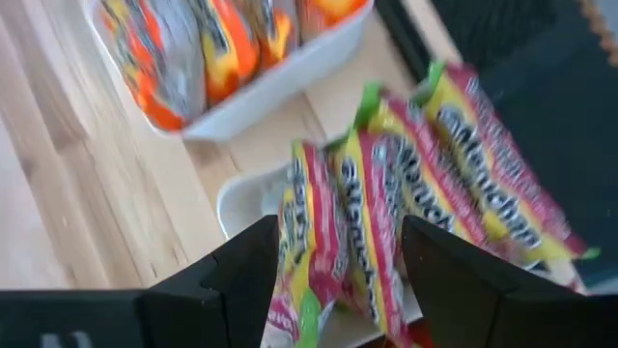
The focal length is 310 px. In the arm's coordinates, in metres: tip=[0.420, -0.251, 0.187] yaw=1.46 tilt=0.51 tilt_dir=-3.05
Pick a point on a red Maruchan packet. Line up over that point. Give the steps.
Red Maruchan packet: pixel (368, 184)
Spot straight below the gripper: (344, 225)
Offset right in the image ≈ 0.014 m
Offset up in the image ≈ 0.025 m
Image right, in the arm's axes = (cos(yaw), sin(yaw)) = (cos(1.46), sin(1.46)) = (0.111, 0.994)
Image up, in the arm's axes = (-sin(yaw), cos(yaw)) = (-0.994, 0.111)
Move = offset right · image right + offset up · image up = 0.014 · (0.111, 0.994) + 0.025 · (-0.994, 0.111) = (-0.023, 0.017) m
New position = tip + move = (0.420, -0.251) + (-0.023, 0.017) = (0.397, -0.234) m
Length of the move = √((-0.023)² + 0.017²) = 0.029 m
Lined up to begin with (within 0.02 m)? 0.029 ≥ 0.02, so no
